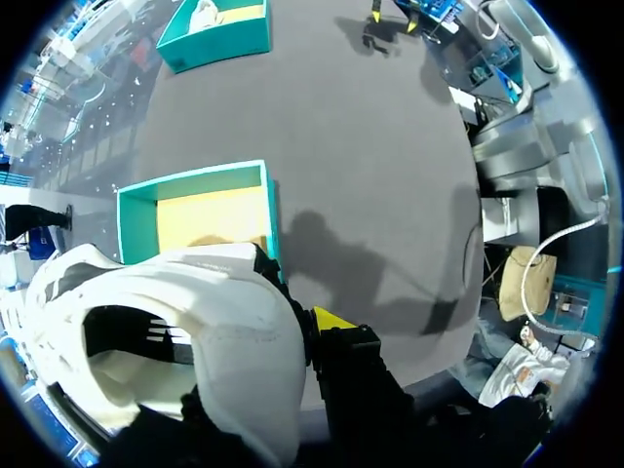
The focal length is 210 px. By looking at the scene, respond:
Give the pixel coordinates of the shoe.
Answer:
[195, 341]

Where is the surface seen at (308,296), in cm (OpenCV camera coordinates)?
(0.8, 13.8, 43.5)

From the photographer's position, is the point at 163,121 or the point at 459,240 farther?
the point at 459,240

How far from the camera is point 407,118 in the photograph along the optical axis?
443 mm

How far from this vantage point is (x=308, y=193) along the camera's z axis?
16.91 inches

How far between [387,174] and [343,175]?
109 millimetres

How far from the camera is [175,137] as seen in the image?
402mm

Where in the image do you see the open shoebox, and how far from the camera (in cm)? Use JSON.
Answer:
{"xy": [200, 210], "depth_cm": 40.8}

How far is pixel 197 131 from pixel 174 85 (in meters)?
0.22

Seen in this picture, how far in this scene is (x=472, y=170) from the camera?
0.46 m

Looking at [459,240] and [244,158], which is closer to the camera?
[244,158]

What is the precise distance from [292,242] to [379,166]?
0.871 feet

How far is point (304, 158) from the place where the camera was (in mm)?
427

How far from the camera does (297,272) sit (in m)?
0.43

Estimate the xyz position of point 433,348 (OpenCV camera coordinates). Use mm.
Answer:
(390, 351, 465)

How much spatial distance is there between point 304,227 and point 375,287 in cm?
21.3

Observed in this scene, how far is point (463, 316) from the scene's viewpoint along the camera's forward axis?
46.9 cm

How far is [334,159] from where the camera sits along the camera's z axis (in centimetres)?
43.2
